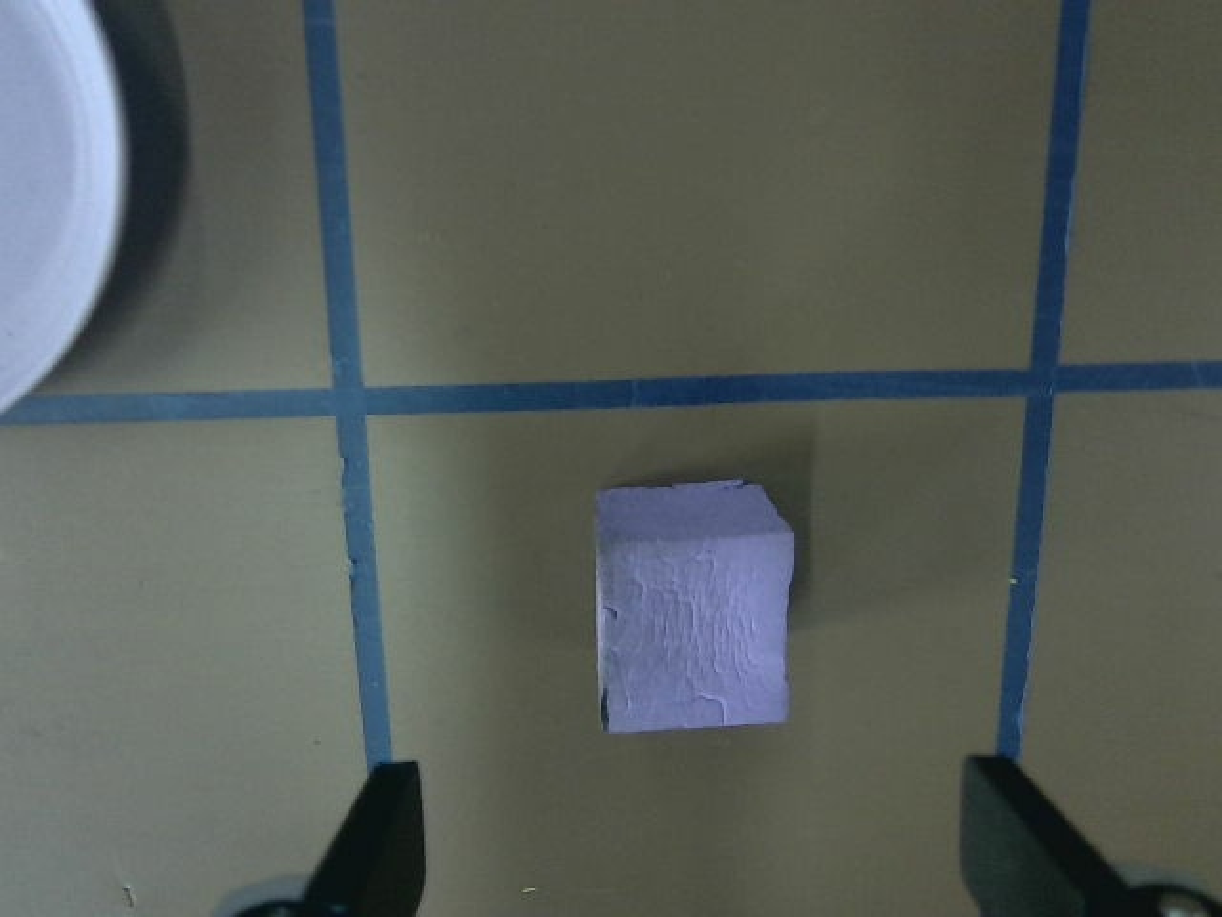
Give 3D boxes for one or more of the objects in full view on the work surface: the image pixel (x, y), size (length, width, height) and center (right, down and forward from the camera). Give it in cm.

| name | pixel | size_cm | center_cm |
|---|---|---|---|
| purple foam block | [692, 581] | [6.1, 5.6, 6.2] | [2.4, 4.3, 28.6] |

